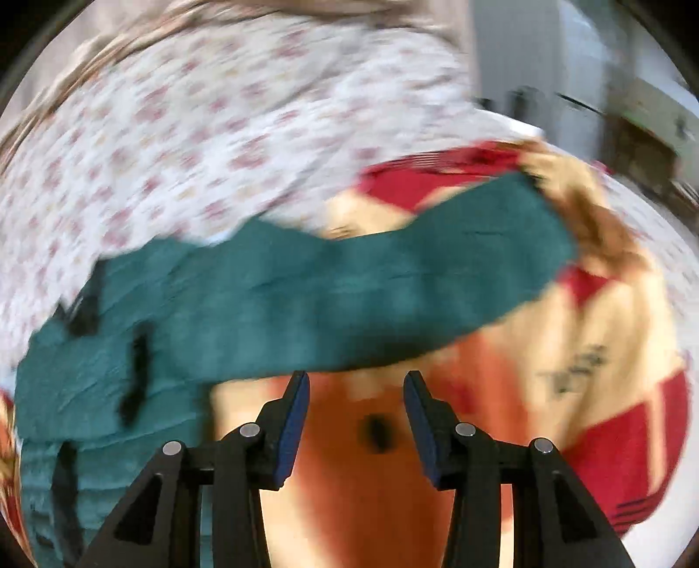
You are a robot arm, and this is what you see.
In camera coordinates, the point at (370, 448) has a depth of 18.3 centimetres.
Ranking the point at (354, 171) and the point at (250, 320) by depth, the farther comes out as the point at (354, 171).
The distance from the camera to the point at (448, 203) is 24.0 centimetres.
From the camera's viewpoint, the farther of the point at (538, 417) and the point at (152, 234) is the point at (152, 234).
